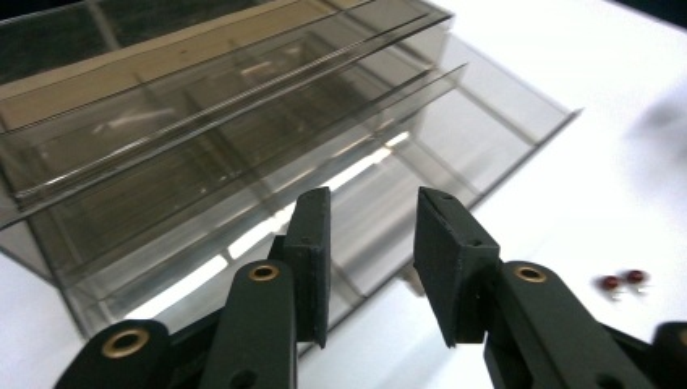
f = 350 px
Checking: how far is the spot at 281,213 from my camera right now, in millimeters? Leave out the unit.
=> 239
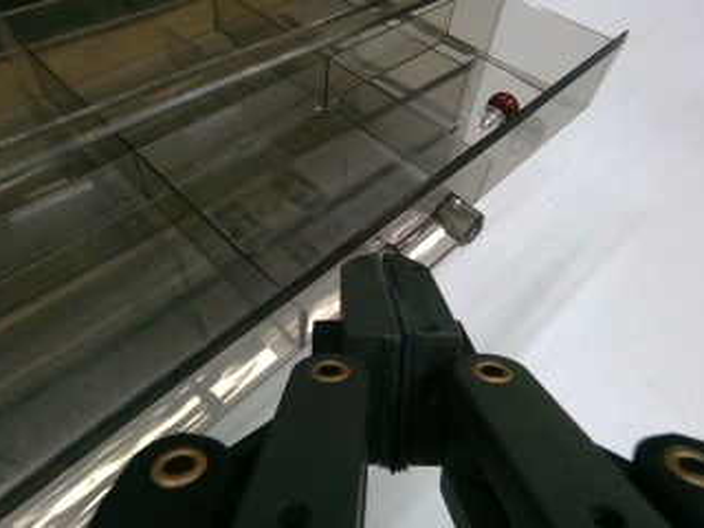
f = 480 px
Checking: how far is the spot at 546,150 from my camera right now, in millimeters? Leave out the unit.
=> 286
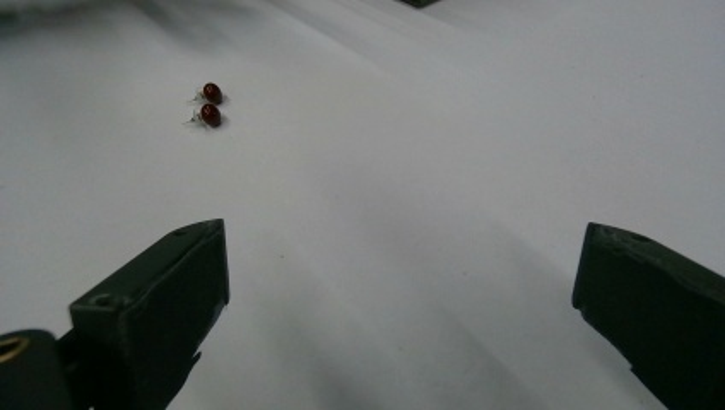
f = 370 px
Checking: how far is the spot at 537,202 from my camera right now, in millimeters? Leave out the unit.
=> 157
